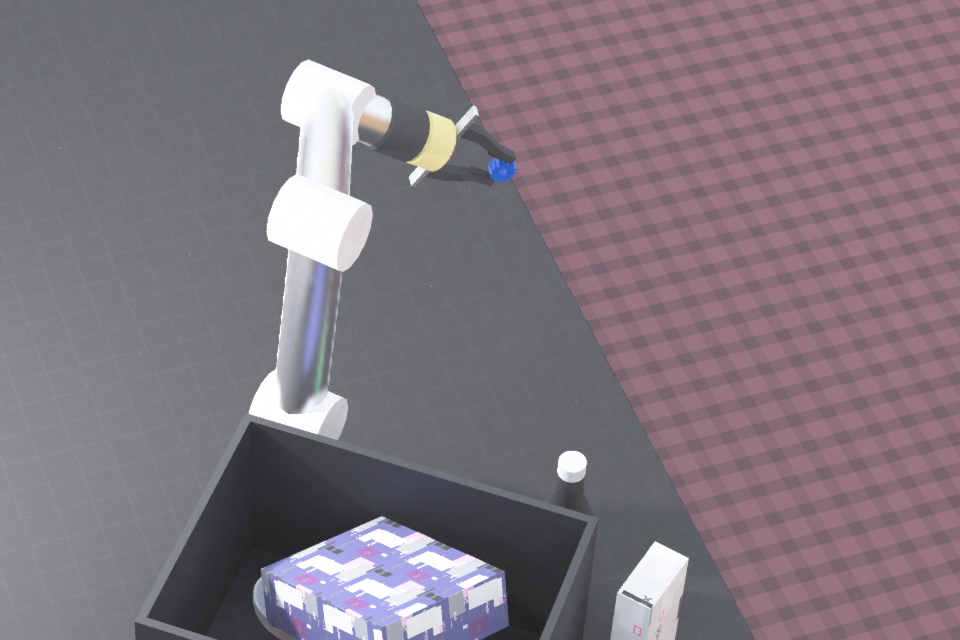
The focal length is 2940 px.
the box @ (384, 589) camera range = 9.9 feet
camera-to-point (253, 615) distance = 10.7 feet
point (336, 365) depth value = 11.5 feet
